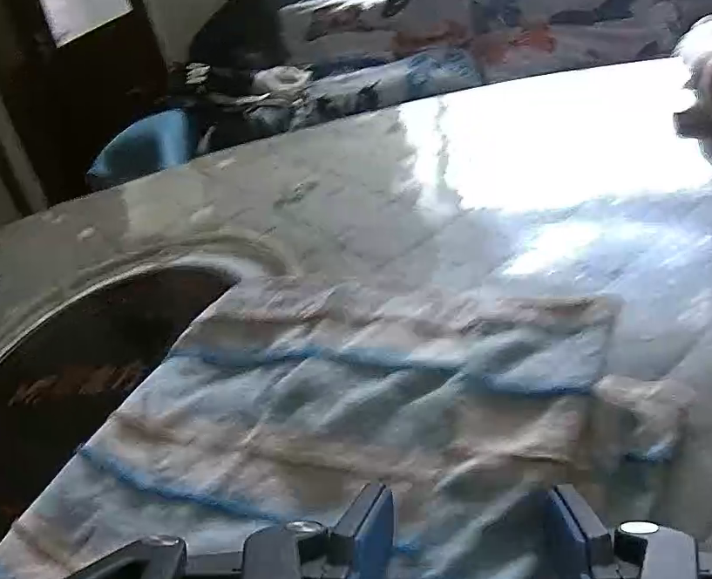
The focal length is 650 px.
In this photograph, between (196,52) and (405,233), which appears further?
(196,52)

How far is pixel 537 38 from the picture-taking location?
1.674 metres

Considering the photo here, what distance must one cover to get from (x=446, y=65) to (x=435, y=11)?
7.68 inches

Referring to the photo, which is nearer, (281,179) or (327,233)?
(327,233)

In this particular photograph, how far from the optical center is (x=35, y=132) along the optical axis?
8.712 ft

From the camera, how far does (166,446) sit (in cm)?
23.6

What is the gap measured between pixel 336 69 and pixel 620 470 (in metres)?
1.836

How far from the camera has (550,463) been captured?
164mm

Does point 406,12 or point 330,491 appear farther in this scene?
point 406,12

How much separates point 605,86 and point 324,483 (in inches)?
16.98

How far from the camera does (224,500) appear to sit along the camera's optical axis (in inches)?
7.80

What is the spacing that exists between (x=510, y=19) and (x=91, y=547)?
1.816m

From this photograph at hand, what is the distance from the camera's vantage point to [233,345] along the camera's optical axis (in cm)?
27.1

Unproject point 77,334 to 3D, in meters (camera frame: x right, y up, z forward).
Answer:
(-0.193, -0.027, 0.416)

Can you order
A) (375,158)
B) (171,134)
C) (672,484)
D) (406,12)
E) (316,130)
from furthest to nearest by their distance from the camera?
(406,12)
(171,134)
(316,130)
(375,158)
(672,484)

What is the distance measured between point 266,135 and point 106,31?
4.472 feet

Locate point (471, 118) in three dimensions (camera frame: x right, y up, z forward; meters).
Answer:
(0.090, 0.139, 0.505)

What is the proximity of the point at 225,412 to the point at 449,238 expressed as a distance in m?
0.167

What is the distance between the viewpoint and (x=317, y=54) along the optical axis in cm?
189.5

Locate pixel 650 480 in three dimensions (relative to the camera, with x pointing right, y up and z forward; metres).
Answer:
(0.089, -0.058, 0.176)

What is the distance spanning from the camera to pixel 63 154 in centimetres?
277.1

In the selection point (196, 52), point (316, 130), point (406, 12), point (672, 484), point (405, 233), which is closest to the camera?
point (672, 484)

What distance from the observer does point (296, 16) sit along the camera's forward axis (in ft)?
6.235
